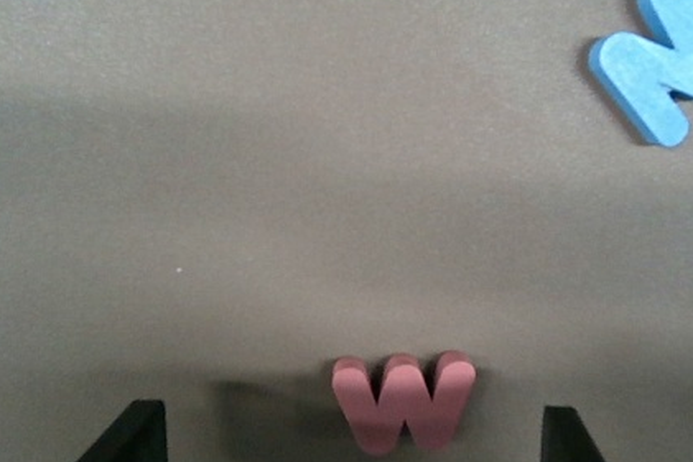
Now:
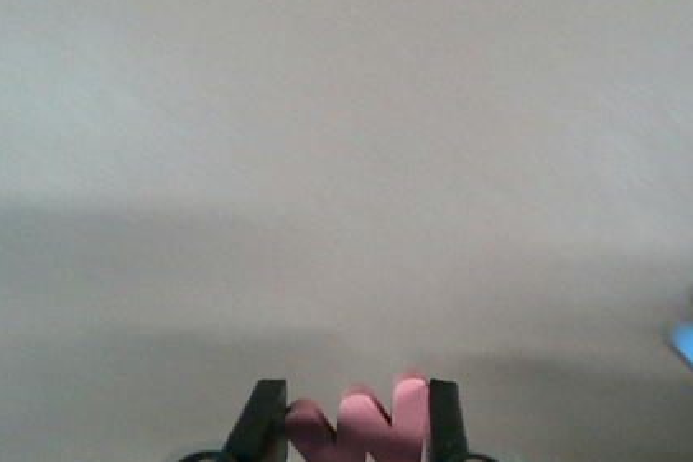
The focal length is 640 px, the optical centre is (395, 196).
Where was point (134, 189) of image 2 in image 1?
out of view
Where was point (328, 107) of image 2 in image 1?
out of view
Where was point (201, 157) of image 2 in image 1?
out of view
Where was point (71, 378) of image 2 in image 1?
out of view
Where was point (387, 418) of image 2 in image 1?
moved
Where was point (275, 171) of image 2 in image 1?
out of view
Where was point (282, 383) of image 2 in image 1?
on the gripper
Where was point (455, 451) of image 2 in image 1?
on the gripper
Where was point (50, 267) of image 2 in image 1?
out of view
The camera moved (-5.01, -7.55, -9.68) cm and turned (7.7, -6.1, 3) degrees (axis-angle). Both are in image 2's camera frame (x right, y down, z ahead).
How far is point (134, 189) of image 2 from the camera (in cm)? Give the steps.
Same point in image 1: out of view, so can't triangulate
Estimated depth ≈ 25.6 cm
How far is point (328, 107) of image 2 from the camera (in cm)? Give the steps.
Same point in image 1: out of view, so can't triangulate
Estimated depth ≈ 25.5 cm
